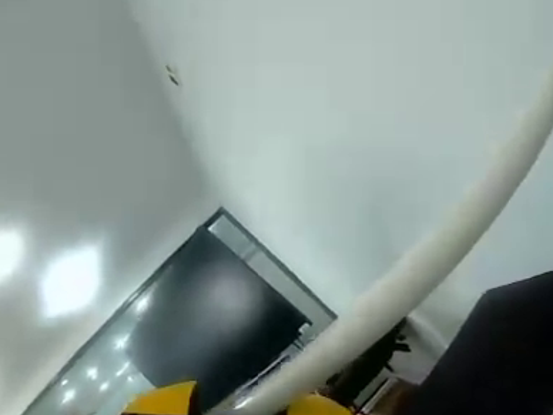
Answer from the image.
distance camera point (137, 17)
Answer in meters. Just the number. 1.22
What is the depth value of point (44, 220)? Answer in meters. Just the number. 1.48
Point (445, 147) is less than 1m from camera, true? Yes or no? Yes
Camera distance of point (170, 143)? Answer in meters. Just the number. 2.00
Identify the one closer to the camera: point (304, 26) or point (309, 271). point (304, 26)
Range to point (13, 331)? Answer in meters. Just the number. 1.57
